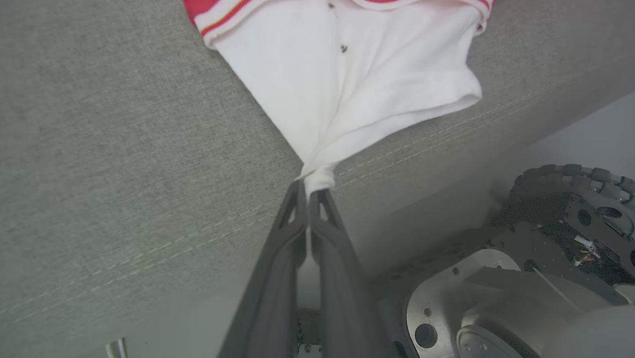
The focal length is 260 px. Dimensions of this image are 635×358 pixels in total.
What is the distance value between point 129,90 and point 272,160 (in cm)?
7.9

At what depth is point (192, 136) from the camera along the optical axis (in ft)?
0.45

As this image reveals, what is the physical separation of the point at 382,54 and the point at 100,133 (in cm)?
14.9

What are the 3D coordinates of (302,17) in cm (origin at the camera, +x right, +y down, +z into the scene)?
(-0.8, -8.2, 12.8)

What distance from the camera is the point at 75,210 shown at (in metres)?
0.13

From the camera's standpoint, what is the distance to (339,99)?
0.14 metres

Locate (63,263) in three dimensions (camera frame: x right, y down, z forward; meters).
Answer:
(-0.136, 0.045, 0.136)

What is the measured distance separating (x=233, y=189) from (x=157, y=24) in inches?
3.75

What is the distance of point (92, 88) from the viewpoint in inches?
4.95

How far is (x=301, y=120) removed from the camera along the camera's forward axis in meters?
0.14

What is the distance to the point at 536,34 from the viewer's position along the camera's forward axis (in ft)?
0.55

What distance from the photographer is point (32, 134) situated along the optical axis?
122 millimetres

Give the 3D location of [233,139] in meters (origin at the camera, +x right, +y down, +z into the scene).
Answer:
(-0.045, -0.022, 0.141)

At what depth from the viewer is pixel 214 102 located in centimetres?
13.5

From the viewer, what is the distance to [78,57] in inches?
4.95

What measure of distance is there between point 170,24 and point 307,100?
82 millimetres

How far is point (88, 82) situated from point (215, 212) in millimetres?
91

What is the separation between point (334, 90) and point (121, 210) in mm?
129
